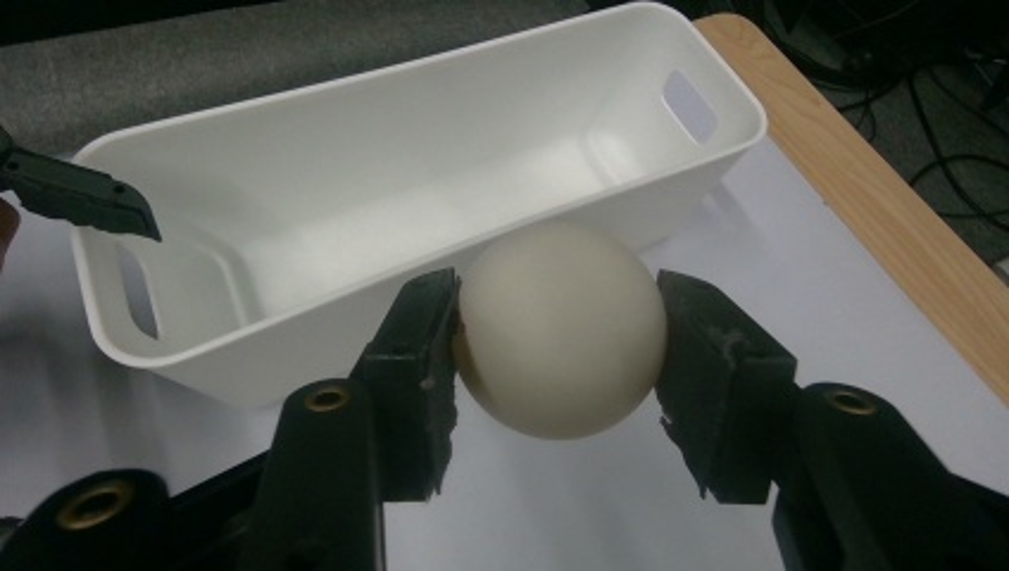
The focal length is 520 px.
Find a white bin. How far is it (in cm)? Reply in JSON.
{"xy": [334, 186], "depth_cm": 26.8}
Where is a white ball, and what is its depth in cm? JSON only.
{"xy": [558, 348], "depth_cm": 8.3}
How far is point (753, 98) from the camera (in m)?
0.236
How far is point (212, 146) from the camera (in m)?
0.214
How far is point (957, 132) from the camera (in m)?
1.323
